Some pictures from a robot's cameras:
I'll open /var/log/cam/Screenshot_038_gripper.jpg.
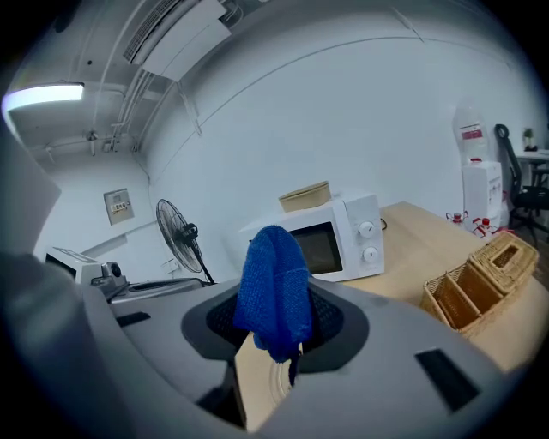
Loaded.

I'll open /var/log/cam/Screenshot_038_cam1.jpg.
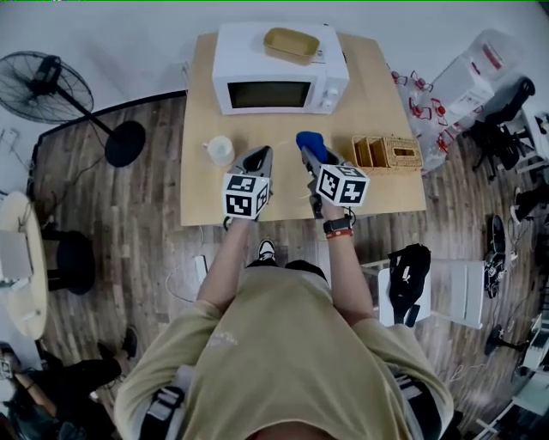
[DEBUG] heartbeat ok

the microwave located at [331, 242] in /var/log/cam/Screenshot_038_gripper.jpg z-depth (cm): 34.7
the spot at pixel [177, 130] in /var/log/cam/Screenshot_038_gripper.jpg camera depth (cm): 135.1
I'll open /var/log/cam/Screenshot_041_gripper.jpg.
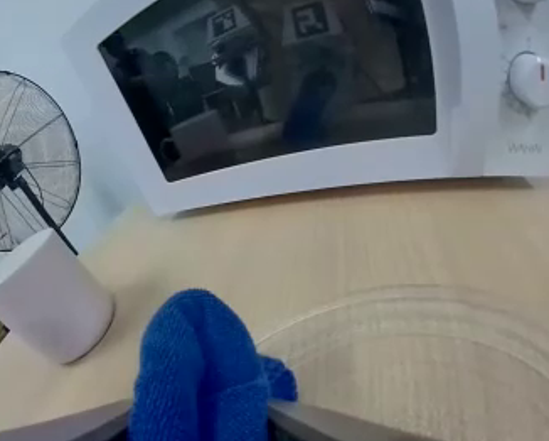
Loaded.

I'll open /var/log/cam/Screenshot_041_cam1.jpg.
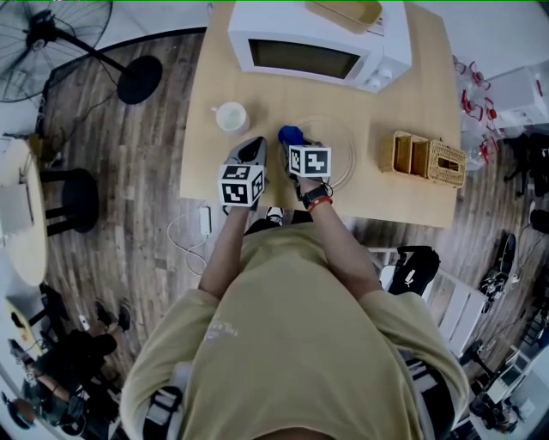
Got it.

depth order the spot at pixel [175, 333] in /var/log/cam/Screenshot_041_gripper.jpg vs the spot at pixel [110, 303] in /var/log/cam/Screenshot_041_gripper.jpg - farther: spot at pixel [110, 303] in /var/log/cam/Screenshot_041_gripper.jpg
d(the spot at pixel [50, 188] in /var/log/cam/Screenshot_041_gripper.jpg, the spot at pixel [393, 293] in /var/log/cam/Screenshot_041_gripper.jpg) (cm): 139.5
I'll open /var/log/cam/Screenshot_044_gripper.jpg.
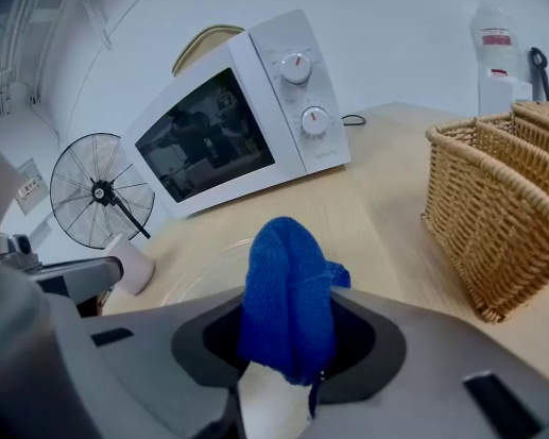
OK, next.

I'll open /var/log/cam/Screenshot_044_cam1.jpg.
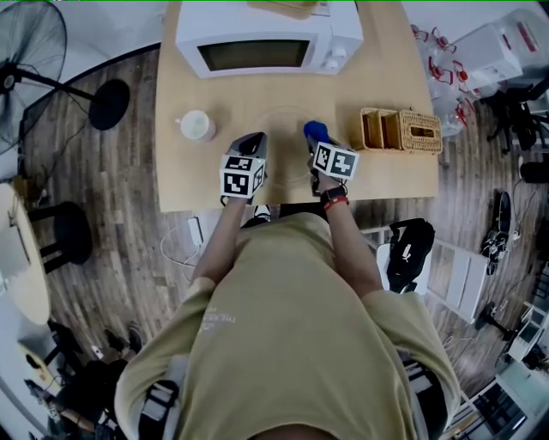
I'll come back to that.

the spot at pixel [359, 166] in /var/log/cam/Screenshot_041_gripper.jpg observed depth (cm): 23.6
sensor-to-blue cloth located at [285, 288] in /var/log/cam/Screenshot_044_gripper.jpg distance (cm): 8.7
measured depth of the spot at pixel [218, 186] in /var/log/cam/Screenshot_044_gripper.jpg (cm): 31.6
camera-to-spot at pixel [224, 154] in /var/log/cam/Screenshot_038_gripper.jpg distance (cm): 118.1
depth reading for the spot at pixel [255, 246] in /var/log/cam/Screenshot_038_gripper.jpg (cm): 9.5
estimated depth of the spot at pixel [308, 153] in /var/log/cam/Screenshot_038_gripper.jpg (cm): 93.3
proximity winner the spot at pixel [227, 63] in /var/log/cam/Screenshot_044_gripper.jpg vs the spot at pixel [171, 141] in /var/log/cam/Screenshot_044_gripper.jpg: spot at pixel [227, 63] in /var/log/cam/Screenshot_044_gripper.jpg
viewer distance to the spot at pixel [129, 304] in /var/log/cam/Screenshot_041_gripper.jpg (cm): 19.3
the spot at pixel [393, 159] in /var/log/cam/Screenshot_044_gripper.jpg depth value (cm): 22.1
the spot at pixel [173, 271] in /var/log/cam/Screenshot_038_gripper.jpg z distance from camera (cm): 200.0
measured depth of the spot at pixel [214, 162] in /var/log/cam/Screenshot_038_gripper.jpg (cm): 125.3
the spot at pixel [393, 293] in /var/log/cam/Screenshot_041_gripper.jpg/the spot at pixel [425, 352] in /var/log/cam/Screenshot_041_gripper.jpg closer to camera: spot at pixel [425, 352] in /var/log/cam/Screenshot_041_gripper.jpg
